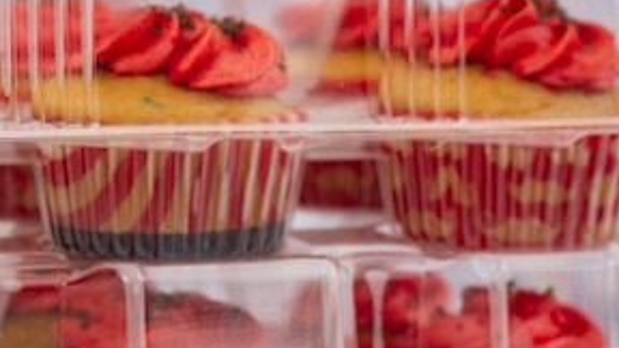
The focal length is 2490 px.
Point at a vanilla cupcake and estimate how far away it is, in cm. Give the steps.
Location: (170, 172)
Edge pixels: (91, 254), (254, 26)
Span in the image = √((254 − 91)² + (254 − 26)²) = 280 px
Real span ≈ 7.8 cm
Distance = focal length × real span / span in the image = 2490 × 7.8 / 280 = 69.4 cm
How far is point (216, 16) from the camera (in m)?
0.697
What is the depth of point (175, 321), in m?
0.685
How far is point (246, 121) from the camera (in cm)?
68.9
